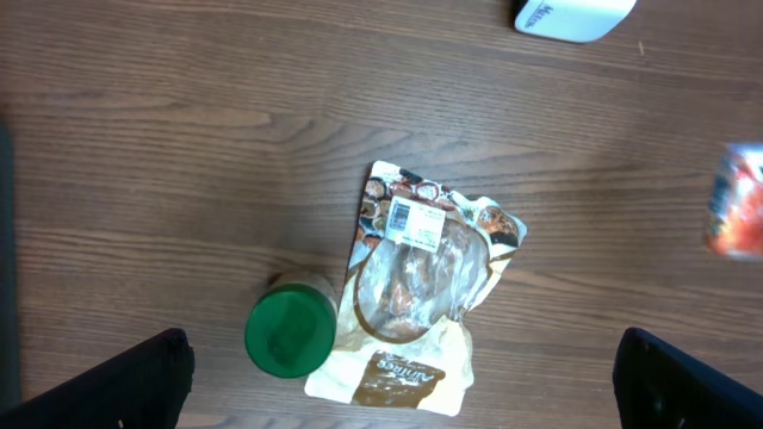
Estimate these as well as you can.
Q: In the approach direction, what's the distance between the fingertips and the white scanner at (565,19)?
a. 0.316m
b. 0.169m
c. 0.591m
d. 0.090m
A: a.
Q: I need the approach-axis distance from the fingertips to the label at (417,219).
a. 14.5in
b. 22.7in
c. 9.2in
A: c.
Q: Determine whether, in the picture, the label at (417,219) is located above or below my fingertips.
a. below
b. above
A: b.
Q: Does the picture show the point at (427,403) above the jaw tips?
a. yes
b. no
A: b.
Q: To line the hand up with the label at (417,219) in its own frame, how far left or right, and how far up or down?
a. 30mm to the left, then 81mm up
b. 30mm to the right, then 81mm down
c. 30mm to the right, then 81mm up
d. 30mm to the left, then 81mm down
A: b.
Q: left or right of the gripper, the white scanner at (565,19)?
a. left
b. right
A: b.
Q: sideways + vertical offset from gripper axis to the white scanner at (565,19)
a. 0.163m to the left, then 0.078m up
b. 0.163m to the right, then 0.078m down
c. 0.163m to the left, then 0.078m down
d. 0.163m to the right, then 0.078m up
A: d.
